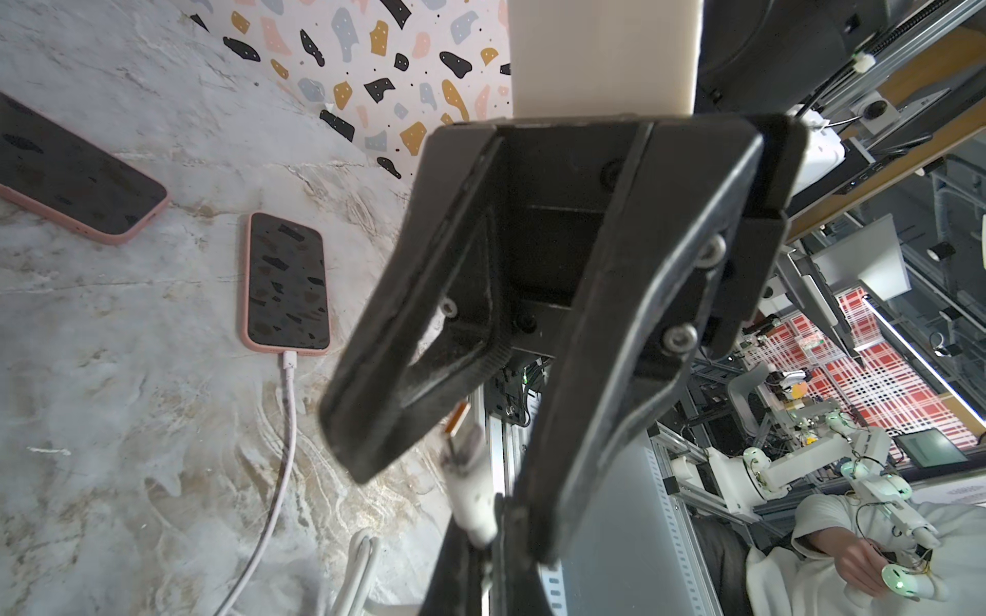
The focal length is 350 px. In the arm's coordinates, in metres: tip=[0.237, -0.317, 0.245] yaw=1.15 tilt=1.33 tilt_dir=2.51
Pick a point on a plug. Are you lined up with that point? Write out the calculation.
Plug: at (473, 491)
Spot straight below the gripper: (250, 612)
Error right in the picture ≈ -0.025 m (measured parallel to the ground, though from here the point appears right of the landing spot)
Error up in the picture ≈ -0.007 m (measured parallel to the ground, though from here the point appears above the landing spot)
Picture right, in the arm's axes = (cos(yaw), sin(yaw)) = (cos(1.15), sin(1.15)) = (0.408, 0.913)
Picture up, in the arm's axes = (-sin(yaw), cos(yaw)) = (-0.913, 0.408)
Move = error right × picture right + error up × picture up = -0.025 × (0.408, 0.913) + (-0.007) × (-0.913, 0.408) = (-0.004, -0.026) m
Goal = tip + move = (0.237, -0.317) + (-0.004, -0.026) = (0.233, -0.343) m
Distance to move = √((-0.004)² + (-0.026)²) = 0.026 m
Lined up (within 0.02 m)? 0.026 ≥ 0.02, so no
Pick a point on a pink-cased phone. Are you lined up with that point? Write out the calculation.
Pink-cased phone: at (288, 284)
Spot straight below the gripper: (250, 612)
Error right in the picture ≈ -0.074 m (measured parallel to the ground, though from here the point appears right of the landing spot)
Error up in the picture ≈ 0.234 m
Picture right, in the arm's axes = (cos(yaw), sin(yaw)) = (cos(1.15), sin(1.15)) = (0.408, 0.913)
Picture up, in the arm's axes = (-sin(yaw), cos(yaw)) = (-0.913, 0.408)
Move = error right × picture right + error up × picture up = -0.074 × (0.408, 0.913) + 0.234 × (-0.913, 0.408) = (-0.244, 0.028) m
Goal = tip + move = (0.237, -0.317) + (-0.244, 0.028) = (-0.007, -0.289) m
Distance to move = √((-0.244)² + 0.028²) = 0.246 m
Lined up (within 0.02 m)? 0.246 ≥ 0.02, so no
